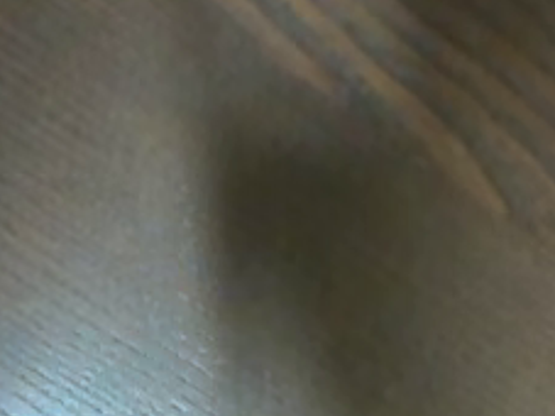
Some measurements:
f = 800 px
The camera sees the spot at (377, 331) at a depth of 9.2 inches.
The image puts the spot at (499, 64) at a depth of 9.6 inches.
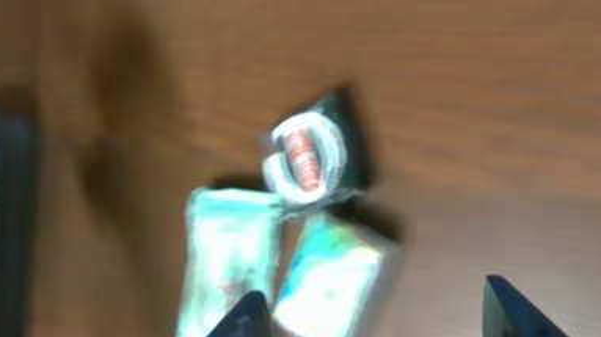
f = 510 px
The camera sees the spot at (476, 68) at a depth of 10.8 inches.
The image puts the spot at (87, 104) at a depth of 20.4 inches.
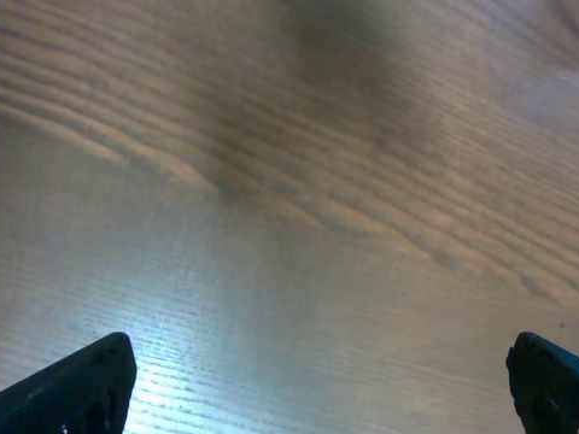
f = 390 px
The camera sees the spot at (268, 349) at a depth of 10.5 inches.
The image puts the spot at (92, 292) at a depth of 9.9 inches.
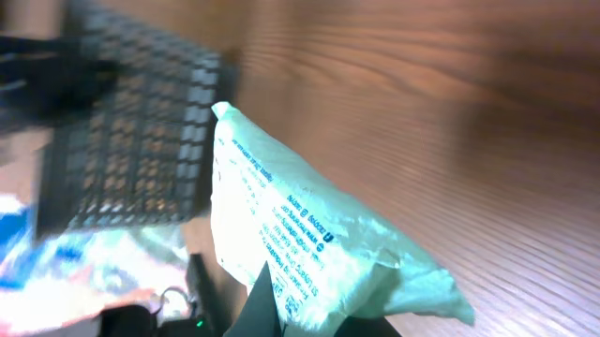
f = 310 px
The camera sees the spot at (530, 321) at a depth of 5.3 inches.
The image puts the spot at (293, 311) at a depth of 2.5 inches.
